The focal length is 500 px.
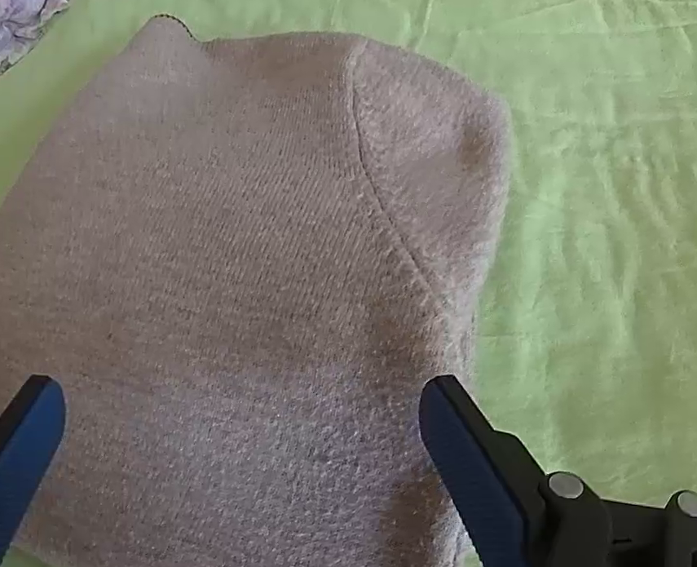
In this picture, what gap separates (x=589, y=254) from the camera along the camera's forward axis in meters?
0.230

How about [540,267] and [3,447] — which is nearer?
[3,447]

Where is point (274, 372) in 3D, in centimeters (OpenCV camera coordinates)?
(-2.3, 2.8, 15.6)

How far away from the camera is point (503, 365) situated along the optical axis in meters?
0.206

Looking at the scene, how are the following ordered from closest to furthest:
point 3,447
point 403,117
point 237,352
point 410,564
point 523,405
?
1. point 3,447
2. point 410,564
3. point 237,352
4. point 523,405
5. point 403,117

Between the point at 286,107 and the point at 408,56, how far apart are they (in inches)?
2.90

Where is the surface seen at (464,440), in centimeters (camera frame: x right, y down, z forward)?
(2.4, 3.1, 9.7)

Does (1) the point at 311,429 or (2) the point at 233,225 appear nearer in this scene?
(1) the point at 311,429

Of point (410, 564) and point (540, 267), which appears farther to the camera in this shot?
point (540, 267)

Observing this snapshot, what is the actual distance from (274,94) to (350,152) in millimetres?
63

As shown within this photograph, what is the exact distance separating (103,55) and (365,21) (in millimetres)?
241

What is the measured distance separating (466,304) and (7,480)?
0.142 metres

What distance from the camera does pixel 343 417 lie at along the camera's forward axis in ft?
0.494

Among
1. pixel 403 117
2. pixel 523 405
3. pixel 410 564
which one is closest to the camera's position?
pixel 410 564

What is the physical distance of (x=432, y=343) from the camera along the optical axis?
5.90 inches

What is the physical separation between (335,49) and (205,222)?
127 mm

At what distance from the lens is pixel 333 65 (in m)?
0.233

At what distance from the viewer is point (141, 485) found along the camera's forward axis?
5.65 inches

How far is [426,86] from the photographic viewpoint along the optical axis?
0.233 m

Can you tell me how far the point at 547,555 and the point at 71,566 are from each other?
0.150 meters

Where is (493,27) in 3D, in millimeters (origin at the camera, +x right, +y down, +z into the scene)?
(116, -184, 331)

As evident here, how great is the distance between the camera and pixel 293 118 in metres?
0.223

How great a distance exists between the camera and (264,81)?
252 millimetres
